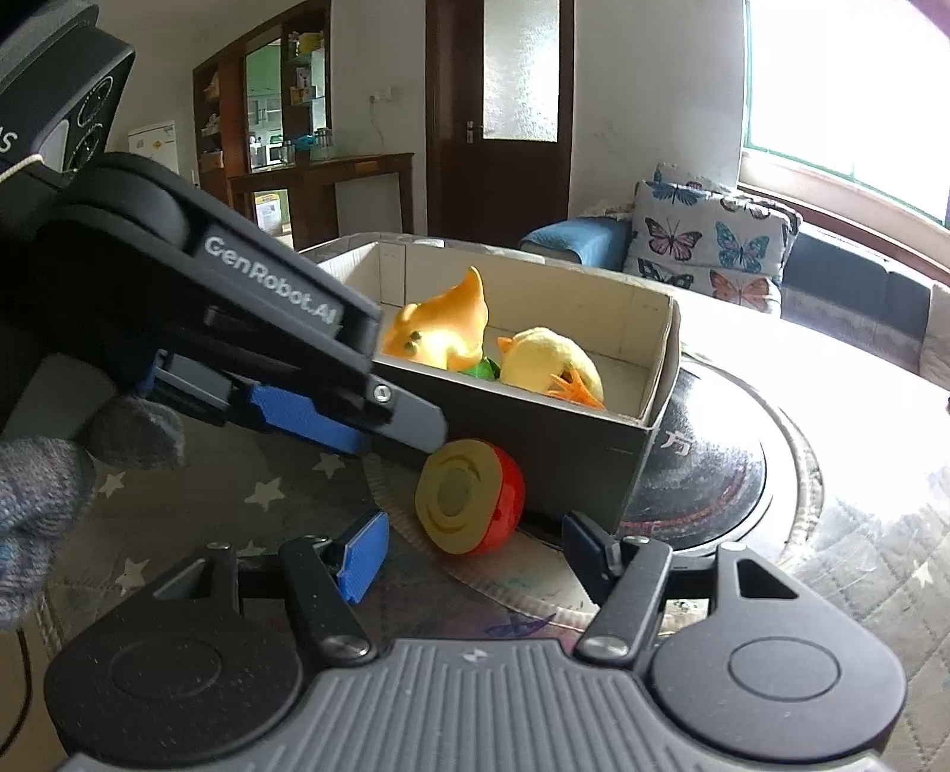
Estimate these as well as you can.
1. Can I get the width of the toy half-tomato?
0.05 meters.
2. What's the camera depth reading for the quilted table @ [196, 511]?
0.21 meters.
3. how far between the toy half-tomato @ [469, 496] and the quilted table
0.16 meters.
